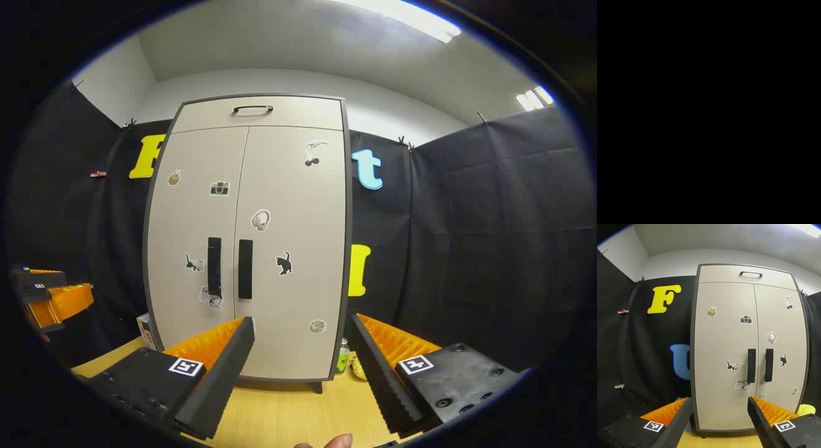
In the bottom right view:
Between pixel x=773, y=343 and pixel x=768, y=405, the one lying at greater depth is pixel x=773, y=343.
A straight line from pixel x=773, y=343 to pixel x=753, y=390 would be 233 millimeters long.
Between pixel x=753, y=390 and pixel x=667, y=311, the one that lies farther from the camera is pixel x=667, y=311.
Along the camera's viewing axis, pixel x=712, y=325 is 455 millimeters out.
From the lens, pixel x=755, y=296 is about 456 millimeters away.
